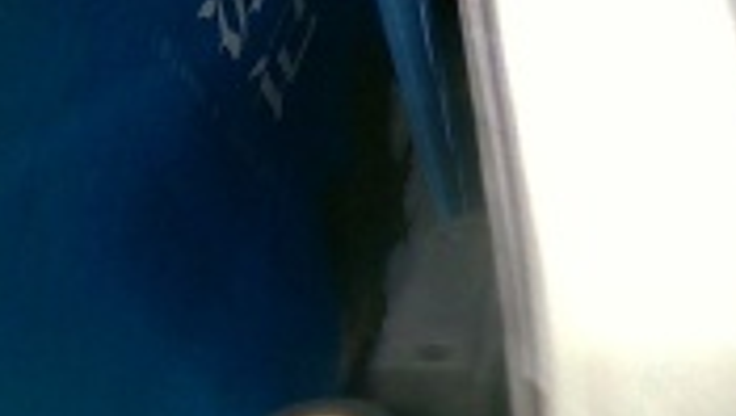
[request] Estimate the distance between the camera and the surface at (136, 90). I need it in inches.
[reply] 4.8 inches
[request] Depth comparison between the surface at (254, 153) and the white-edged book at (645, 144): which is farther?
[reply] the surface at (254, 153)
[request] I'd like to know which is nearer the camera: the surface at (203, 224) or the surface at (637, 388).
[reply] the surface at (637, 388)
